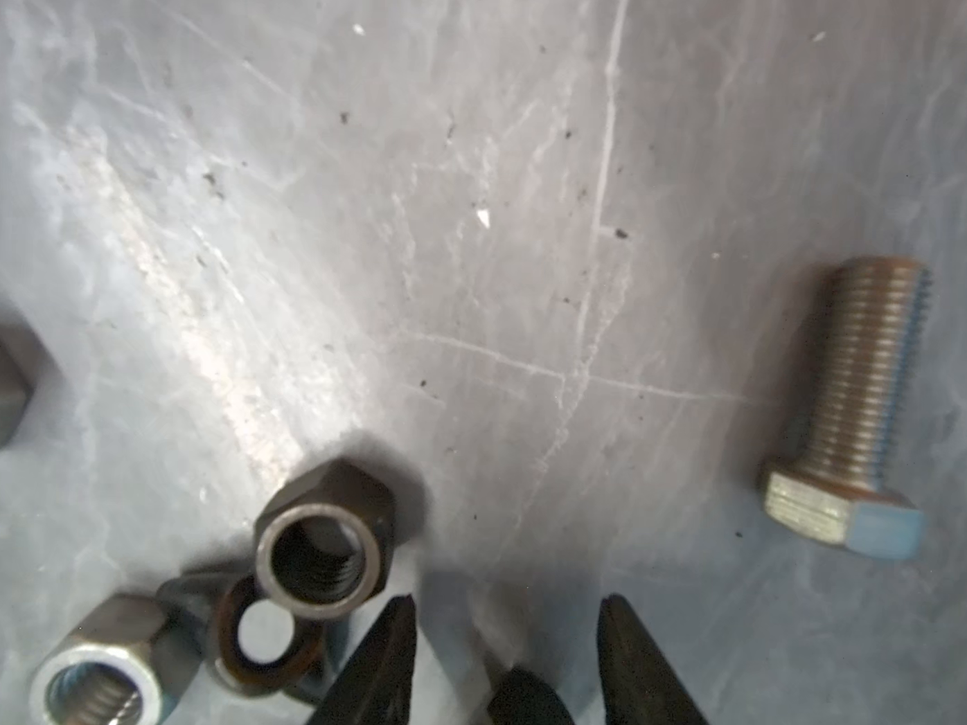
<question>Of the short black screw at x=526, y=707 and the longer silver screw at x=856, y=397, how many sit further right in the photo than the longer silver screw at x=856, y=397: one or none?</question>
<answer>none</answer>
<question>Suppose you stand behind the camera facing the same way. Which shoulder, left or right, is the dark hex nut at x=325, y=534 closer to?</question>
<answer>left</answer>
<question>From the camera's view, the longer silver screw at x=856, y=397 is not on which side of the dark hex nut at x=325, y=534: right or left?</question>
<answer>left</answer>
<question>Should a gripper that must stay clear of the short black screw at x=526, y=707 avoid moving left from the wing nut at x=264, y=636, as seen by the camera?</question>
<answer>no</answer>
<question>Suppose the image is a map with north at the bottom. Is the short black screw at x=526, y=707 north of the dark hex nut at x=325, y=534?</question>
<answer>yes</answer>
